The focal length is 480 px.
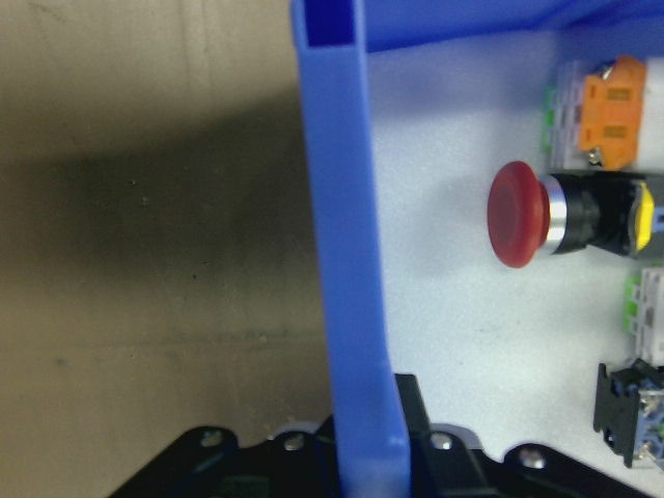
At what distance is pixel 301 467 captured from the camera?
101 mm

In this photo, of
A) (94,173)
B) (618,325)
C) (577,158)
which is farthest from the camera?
(94,173)

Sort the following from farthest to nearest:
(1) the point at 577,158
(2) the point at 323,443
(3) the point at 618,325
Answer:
(3) the point at 618,325 > (1) the point at 577,158 > (2) the point at 323,443

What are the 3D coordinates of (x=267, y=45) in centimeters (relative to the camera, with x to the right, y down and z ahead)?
(-3.0, -9.0, 21.0)

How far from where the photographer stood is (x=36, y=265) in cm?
22.8

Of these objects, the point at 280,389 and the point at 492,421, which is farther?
the point at 280,389

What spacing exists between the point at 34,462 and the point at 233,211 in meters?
0.173

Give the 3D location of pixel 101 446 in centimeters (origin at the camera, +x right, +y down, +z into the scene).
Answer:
(-12.3, 10.3, 25.1)

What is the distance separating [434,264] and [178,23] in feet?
0.489

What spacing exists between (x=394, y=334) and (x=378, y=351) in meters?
0.113

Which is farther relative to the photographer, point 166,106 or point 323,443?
point 166,106

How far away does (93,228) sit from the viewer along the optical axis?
225 mm

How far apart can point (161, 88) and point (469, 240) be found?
5.83 inches

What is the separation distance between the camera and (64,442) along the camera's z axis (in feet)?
0.820

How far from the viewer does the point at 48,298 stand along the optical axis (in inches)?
9.14

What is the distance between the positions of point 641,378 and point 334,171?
176mm

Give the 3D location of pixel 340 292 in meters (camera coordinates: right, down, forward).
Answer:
(0.001, 0.007, 0.081)

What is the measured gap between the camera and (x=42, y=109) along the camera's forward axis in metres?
0.213

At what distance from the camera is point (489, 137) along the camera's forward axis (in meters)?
0.175

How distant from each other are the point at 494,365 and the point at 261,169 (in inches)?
5.21

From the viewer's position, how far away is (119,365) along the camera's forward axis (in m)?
0.241

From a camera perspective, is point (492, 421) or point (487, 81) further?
point (492, 421)

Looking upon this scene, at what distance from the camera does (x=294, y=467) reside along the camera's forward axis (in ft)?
0.330
